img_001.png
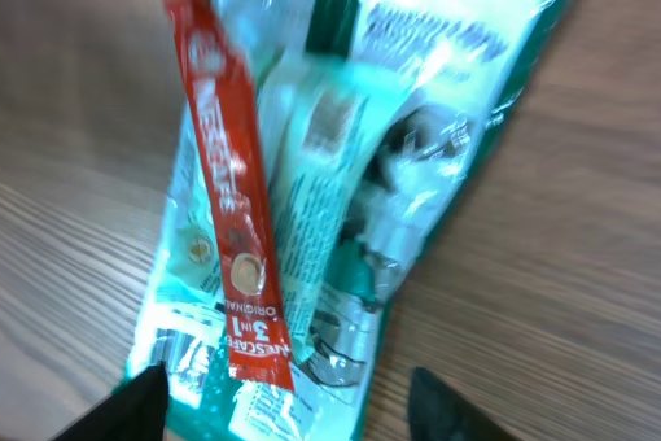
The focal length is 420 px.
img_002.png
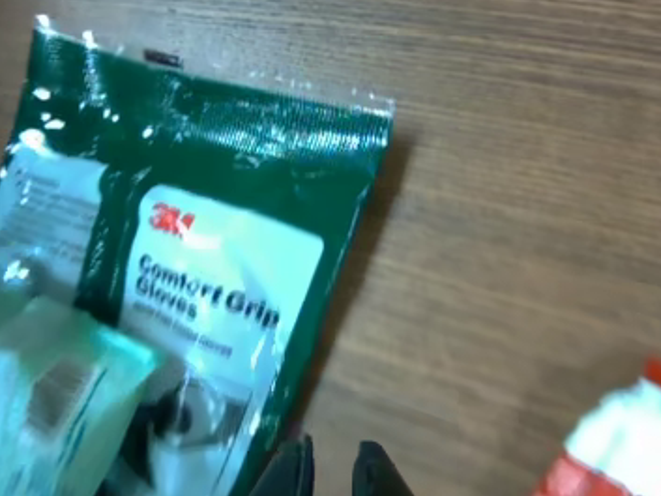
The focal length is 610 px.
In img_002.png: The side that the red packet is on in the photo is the right.
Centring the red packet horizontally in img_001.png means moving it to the right.
